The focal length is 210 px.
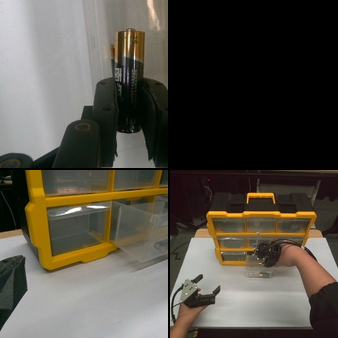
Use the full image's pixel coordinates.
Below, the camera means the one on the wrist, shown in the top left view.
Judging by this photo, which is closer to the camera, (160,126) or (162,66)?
(160,126)

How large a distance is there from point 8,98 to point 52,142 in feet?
0.223

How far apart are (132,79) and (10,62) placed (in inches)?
6.51

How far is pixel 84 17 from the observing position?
0.217 meters

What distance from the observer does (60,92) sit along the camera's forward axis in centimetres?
22.8

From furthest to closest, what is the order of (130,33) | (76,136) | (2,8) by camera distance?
(2,8) → (130,33) → (76,136)

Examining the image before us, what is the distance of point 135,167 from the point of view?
0.248m

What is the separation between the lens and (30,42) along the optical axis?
218mm

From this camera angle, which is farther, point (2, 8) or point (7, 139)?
point (7, 139)

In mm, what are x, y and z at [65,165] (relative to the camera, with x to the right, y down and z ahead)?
(-4, 21, 52)

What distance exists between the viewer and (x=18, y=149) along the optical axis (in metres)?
0.236

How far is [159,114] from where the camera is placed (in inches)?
2.66

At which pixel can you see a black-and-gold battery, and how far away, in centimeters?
[130,72], 8.5 centimeters

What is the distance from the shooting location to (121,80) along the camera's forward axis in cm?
8.7

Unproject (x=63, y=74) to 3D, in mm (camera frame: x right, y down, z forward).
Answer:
(-21, -10, 225)

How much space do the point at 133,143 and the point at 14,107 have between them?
0.142 metres

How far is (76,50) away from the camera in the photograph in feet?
0.728

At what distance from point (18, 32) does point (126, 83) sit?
6.40 inches
